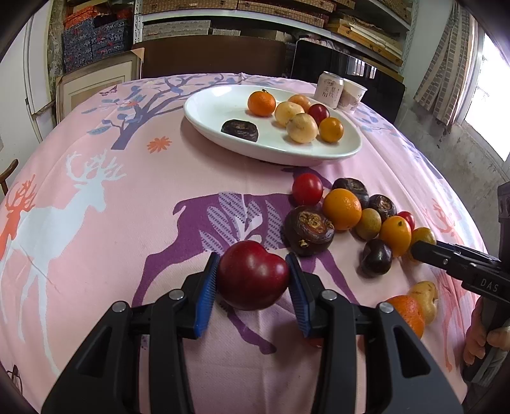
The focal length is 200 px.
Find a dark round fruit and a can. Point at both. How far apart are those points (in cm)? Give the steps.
Dark round fruit: pixel (309, 231), depth ≈ 13.8 cm
Can: pixel (330, 85), depth ≈ 37.0 cm
Difference across the image ≈ 34.3 cm
Depth difference = 37.0 - 13.8 = 23.2 cm
Straight-line distance = √(difference across the image² + depth difference²) = √(34.3² + 23.2²) = 41.4 cm
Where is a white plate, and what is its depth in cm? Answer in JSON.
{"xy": [207, 108], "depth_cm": 26.5}
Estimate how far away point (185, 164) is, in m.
0.195
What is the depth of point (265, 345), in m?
0.101
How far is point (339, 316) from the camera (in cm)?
6.2
